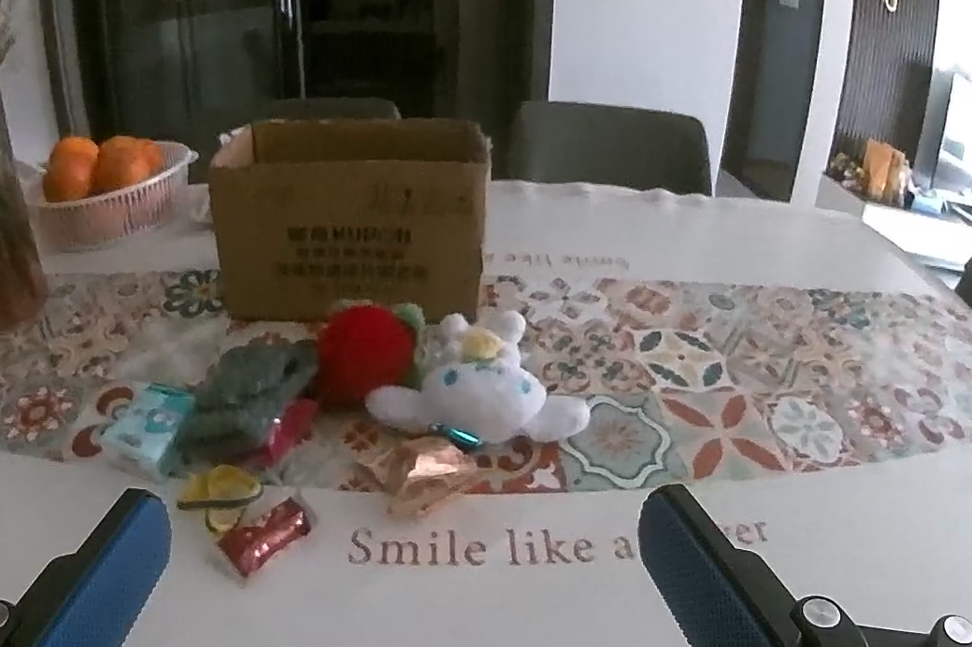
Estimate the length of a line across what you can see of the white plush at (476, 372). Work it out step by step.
Actual size ~ 7.7 cm
Opposite edges: (475, 326), (479, 437)
Size in the image = sqrt((479 - 475)**2 + (437 - 326)**2) = 111 px
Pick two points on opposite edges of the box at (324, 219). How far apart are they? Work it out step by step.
Actual size ~ 22.7 cm
Opposite edges: (213, 219), (484, 219)
Size in the image = 484 - 213 = 271 px
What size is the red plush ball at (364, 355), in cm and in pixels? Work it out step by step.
Actual size ~ 6.7 cm
Opposite edges: (319, 355), (414, 355)
Size in the image = 414 - 319 = 95 px
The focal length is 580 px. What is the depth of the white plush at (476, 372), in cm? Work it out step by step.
Distance from the camera = focal length * actual size / size in the image = 580 * 7.7 / 111 = 40.2 cm
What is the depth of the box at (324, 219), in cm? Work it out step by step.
Distance from the camera = focal length * actual size / size in the image = 580 * 22.7 / 271 = 48.6 cm
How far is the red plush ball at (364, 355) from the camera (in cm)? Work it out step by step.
Distance from the camera = focal length * actual size / size in the image = 580 * 6.7 / 95 = 40.9 cm
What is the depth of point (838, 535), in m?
0.297
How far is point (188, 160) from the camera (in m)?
0.735
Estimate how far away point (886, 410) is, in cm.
39.5
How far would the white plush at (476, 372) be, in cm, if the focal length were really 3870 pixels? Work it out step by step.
Distance from the camera = focal length * actual size / size in the image = 3870 * 7.7 / 111 = 268.5 cm
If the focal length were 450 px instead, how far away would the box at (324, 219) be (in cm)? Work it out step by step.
Distance from the camera = focal length * actual size / size in the image = 450 * 22.7 / 271 = 37.7 cm
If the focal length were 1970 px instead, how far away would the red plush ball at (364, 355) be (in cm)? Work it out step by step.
Distance from the camera = focal length * actual size / size in the image = 1970 * 6.7 / 95 = 138.9 cm
